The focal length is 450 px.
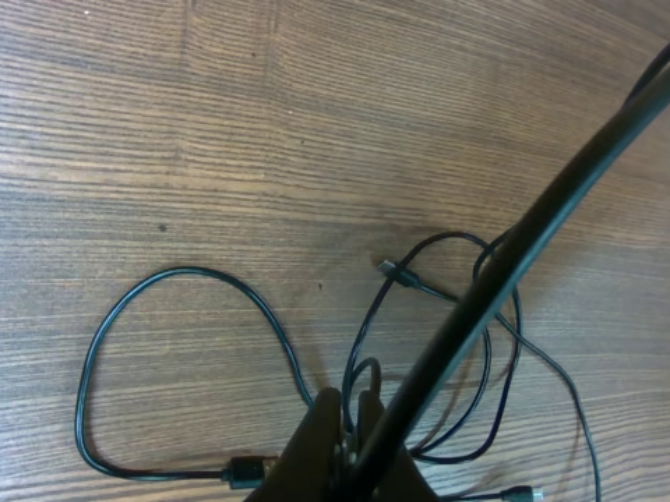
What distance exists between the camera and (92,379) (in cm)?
19.7

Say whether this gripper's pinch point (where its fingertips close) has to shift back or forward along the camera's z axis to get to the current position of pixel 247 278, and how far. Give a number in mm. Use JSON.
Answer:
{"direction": "forward", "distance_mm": 123}

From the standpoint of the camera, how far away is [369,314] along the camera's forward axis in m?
0.25

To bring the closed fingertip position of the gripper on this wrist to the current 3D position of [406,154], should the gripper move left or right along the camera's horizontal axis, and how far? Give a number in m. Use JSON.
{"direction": "right", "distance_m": 0.036}

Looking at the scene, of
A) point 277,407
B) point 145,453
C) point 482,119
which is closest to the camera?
point 145,453

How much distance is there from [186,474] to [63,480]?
51 millimetres

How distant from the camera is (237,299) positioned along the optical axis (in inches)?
8.56

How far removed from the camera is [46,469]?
195 millimetres

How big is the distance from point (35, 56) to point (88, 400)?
0.14 m

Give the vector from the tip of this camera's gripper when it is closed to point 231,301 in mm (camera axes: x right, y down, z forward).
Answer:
(-52, -10, 121)

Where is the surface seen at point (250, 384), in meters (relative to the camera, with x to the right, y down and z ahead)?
(-0.042, 0.066, 0.226)

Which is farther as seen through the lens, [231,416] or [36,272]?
[231,416]

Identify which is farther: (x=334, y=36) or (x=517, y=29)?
(x=517, y=29)

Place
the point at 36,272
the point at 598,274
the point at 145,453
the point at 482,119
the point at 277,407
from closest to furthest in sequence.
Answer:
the point at 36,272
the point at 145,453
the point at 277,407
the point at 482,119
the point at 598,274

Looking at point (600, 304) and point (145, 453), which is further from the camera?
point (600, 304)

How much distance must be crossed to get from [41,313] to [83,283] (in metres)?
0.02

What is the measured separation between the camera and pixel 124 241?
195mm

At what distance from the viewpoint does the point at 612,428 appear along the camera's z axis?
35.1 cm

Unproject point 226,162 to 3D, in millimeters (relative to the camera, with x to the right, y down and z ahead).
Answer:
(-49, -40, 208)

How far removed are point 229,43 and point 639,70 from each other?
287 mm

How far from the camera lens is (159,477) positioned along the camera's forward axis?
0.698 feet

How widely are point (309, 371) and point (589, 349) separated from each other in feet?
0.73

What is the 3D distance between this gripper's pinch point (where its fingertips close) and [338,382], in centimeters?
15.5

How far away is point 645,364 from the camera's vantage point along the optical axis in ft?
1.18

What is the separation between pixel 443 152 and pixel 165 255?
15.6 centimetres

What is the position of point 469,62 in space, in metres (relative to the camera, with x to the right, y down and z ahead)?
(0.076, -0.107, 0.253)

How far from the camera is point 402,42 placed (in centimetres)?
23.5
